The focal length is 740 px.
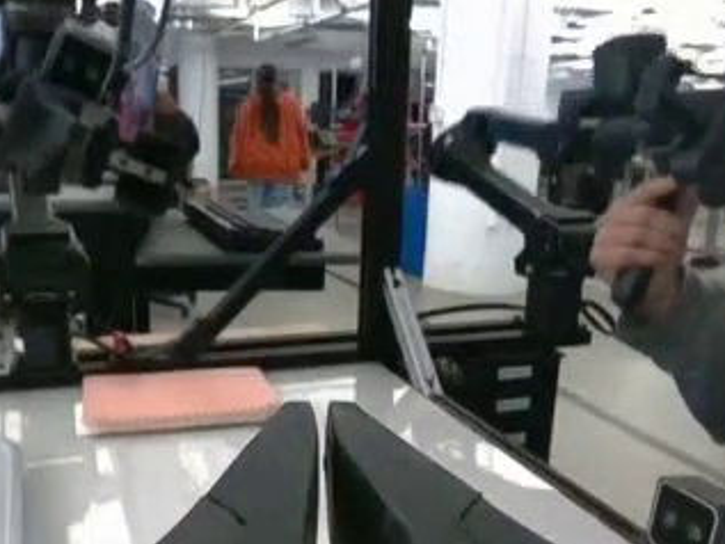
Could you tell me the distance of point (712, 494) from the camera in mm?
448

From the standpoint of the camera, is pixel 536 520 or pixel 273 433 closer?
pixel 273 433

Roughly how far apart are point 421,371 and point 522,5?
3.332m

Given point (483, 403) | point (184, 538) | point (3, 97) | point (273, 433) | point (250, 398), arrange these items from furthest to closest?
point (483, 403)
point (250, 398)
point (3, 97)
point (273, 433)
point (184, 538)

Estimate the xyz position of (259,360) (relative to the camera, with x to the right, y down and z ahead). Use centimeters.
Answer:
(-10.9, 9.2, 76.8)

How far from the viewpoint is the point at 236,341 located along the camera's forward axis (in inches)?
31.44

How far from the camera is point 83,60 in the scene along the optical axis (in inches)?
20.66

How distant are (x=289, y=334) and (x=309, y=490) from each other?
2.498 feet

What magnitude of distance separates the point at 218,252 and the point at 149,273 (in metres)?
0.101

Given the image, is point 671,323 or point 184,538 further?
point 671,323

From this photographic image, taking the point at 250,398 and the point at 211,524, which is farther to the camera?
the point at 250,398

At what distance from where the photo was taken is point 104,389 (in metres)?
0.652

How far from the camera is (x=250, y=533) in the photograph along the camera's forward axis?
6.5 centimetres

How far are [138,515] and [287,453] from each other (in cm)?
43.5

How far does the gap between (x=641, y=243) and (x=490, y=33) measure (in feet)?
11.016

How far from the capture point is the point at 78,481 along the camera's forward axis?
1.663 feet

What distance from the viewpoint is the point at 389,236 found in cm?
82.6

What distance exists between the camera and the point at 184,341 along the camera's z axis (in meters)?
0.741

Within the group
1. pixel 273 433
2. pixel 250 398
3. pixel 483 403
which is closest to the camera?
pixel 273 433

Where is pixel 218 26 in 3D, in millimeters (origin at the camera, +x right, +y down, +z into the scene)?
(-901, -1520, 4561)

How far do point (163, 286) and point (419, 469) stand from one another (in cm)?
95.2

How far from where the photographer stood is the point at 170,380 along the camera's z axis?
690 millimetres

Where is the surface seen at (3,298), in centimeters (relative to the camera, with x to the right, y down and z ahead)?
(-33.9, 2.4, 65.9)
